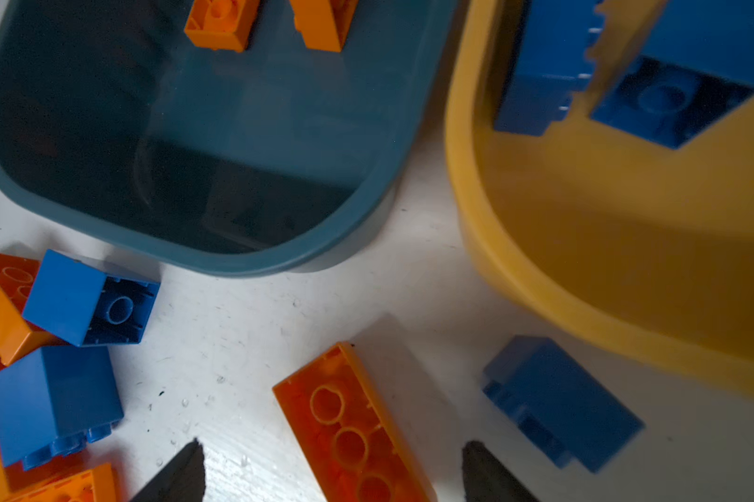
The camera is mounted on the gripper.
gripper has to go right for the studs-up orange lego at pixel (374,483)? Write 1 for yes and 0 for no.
1

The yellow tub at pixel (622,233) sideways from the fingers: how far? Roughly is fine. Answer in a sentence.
Compared with the fingertips, the yellow tub sits off to the side by 11 centimeters to the right.

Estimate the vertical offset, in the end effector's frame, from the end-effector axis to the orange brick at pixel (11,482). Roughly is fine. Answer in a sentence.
To line the gripper up with the orange brick at pixel (11,482) in its own frame, it must move 5 centimeters down.

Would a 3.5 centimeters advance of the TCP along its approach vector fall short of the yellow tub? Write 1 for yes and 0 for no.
1

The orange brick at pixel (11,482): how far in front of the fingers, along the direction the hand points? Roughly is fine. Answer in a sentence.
Ignoring sideways offset, the orange brick at pixel (11,482) is ahead of the fingertips along the tool axis by 2 centimeters.

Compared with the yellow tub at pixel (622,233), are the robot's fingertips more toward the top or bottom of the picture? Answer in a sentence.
The robot's fingertips are closer to the bottom edge than the yellow tub at pixel (622,233).

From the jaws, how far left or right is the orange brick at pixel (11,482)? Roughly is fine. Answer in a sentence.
The left/right displacement of the orange brick at pixel (11,482) relative to the tool tip is 14 centimeters to the left.

